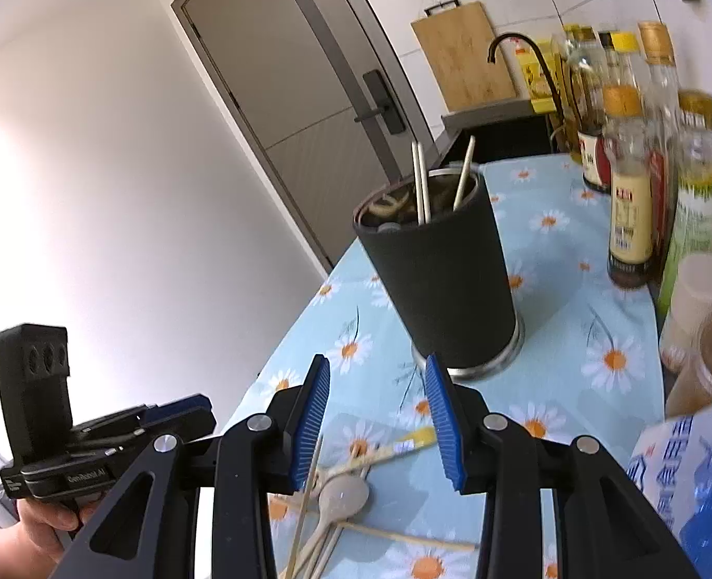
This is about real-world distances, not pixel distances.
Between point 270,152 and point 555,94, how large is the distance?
1.34 metres

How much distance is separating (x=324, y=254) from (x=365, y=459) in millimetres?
1702

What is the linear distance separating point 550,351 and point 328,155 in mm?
1370

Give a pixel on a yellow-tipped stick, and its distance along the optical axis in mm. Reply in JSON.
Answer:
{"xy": [410, 442], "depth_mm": 249}

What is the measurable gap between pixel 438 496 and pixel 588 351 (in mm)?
180

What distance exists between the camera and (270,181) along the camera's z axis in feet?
5.36

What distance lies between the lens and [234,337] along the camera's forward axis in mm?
1515

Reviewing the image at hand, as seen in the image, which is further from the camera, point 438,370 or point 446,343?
point 446,343

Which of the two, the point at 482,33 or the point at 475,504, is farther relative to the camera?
the point at 482,33

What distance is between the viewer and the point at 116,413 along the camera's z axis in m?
0.19

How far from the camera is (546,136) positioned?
80.8 centimetres

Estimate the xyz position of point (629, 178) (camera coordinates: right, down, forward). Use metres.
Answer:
(0.231, -0.095, 0.184)

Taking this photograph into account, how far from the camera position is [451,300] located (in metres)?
0.23

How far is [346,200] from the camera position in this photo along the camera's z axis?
5.079 feet

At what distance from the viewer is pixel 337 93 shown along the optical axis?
1146 millimetres

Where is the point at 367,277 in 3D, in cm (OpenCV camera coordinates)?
(1.8, -1.9, 49.0)

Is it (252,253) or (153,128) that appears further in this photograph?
(252,253)

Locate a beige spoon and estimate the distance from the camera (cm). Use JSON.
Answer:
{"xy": [343, 499], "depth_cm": 22.4}

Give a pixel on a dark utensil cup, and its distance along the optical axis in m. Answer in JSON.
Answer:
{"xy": [444, 278], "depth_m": 0.215}

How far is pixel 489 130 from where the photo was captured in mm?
895
